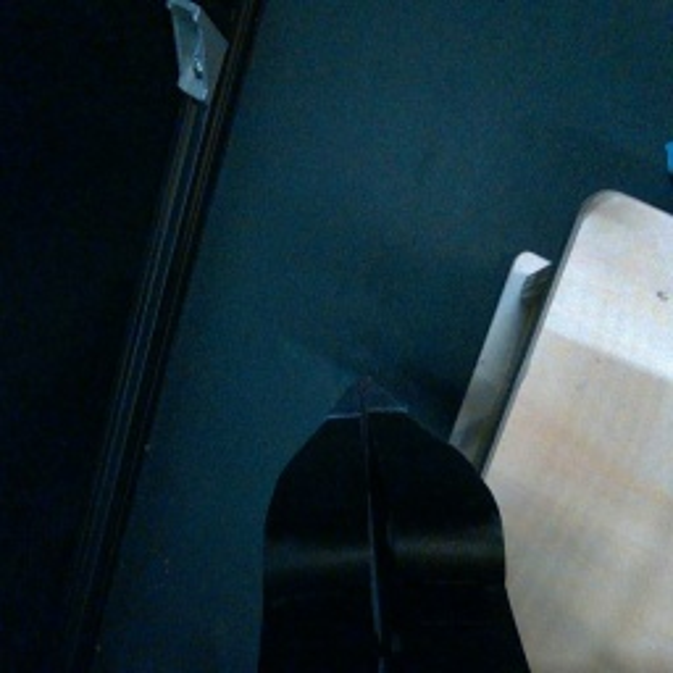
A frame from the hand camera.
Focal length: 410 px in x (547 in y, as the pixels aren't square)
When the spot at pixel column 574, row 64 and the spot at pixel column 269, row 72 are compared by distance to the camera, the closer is the spot at pixel column 574, row 64.
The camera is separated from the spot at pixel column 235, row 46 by 9 inches.
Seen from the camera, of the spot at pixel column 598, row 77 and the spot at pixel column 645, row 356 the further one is the spot at pixel column 598, row 77.
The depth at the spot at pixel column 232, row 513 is 10 inches.
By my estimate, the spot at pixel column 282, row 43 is 10 inches from the camera.
